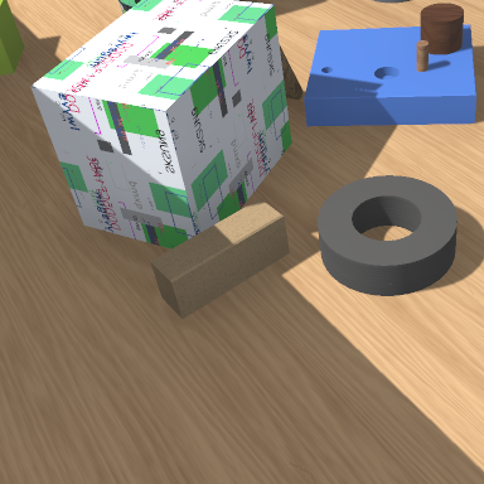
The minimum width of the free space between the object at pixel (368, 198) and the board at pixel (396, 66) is 7 cm.
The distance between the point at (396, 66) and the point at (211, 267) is 19 cm.
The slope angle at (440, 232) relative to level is 0°.
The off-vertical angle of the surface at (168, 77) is 90°.
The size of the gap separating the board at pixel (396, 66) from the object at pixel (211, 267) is 10 cm.
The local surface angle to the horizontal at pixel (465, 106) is 90°.
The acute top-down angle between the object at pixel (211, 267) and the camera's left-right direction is 36°.
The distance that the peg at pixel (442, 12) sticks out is 2 cm.
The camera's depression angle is 41°.
